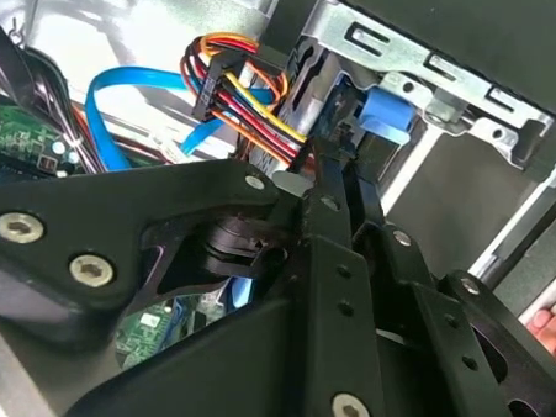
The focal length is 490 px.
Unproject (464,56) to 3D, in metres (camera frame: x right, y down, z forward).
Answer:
(0.051, -0.042, 0.131)

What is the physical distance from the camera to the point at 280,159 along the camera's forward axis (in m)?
0.169

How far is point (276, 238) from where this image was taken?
0.113 m

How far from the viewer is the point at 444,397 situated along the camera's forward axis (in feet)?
0.245

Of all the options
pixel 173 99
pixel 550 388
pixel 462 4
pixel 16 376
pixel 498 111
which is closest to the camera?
pixel 16 376

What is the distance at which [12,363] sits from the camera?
0.067 meters

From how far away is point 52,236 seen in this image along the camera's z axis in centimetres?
7.3

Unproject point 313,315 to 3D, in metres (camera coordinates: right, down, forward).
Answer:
(0.006, 0.017, 0.077)

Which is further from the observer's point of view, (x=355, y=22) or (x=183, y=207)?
(x=355, y=22)

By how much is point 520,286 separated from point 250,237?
114mm

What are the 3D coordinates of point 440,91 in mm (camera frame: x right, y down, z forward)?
(52, -37, 152)

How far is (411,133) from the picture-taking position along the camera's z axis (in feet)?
0.542

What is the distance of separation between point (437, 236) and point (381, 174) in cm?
8.3

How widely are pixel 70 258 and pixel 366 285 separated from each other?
5.0 cm

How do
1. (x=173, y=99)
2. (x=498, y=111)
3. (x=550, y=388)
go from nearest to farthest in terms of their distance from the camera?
(x=550, y=388)
(x=498, y=111)
(x=173, y=99)

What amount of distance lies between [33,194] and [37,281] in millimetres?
18

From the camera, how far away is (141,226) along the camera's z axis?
8.3cm

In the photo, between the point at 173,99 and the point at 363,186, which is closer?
the point at 363,186

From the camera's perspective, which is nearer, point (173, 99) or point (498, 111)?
point (498, 111)

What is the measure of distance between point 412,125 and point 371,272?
6.4 centimetres

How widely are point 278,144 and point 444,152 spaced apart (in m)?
0.139

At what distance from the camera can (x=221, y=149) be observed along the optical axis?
1.093 feet

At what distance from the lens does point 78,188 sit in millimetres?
84
